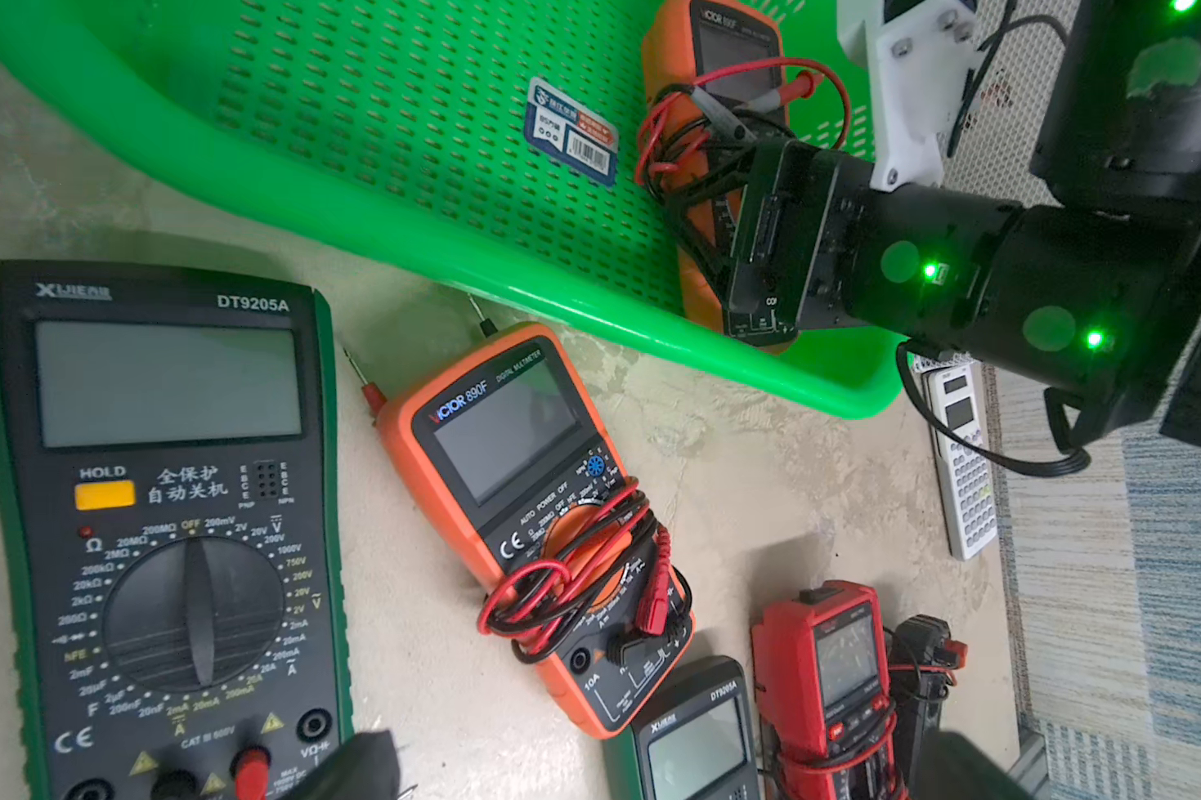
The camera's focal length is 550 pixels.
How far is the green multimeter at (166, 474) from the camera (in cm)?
15.7
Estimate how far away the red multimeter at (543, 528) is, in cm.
23.2
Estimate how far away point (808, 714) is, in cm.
31.1
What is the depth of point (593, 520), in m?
0.236
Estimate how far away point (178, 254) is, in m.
0.191
